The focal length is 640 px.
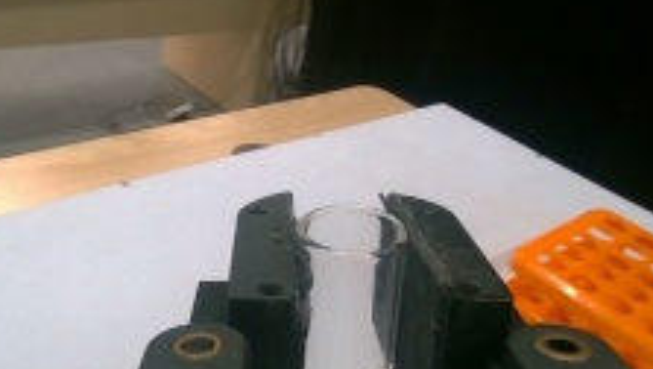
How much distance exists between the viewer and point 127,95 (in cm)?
213.5

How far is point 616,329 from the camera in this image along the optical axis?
0.36 meters

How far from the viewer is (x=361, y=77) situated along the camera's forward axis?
1618 mm

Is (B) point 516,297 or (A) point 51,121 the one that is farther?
(A) point 51,121

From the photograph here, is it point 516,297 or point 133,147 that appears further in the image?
point 133,147

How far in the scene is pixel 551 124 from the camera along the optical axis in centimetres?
131.1

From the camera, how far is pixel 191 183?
0.49 metres

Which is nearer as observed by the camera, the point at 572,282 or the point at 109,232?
the point at 572,282

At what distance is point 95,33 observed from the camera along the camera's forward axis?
165.0cm

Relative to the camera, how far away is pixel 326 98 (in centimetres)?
74.1

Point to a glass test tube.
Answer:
[344,329]

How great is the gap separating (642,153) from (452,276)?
1.22 m

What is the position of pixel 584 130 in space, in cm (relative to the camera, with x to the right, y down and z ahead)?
(48.5, -10.0, 125.8)

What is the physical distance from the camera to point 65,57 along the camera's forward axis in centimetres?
229.7

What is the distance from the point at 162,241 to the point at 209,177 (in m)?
0.10

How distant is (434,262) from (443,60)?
4.826 ft

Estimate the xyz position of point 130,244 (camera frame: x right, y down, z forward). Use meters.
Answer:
(-0.129, 0.039, 0.407)

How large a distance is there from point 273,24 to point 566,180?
1435mm
